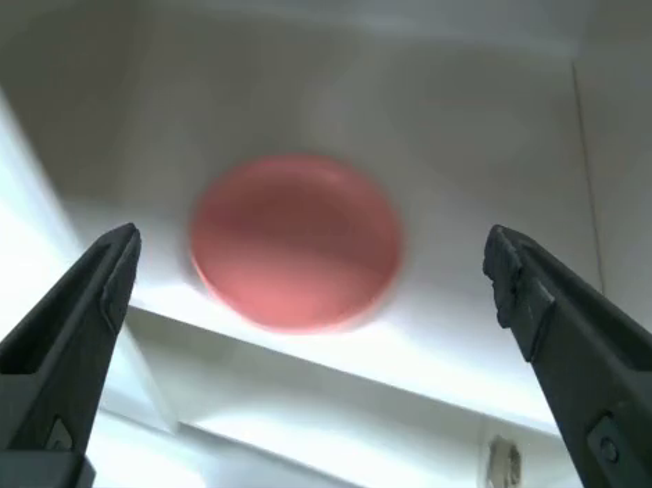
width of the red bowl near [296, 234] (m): 0.160
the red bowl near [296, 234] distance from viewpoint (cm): 34.6
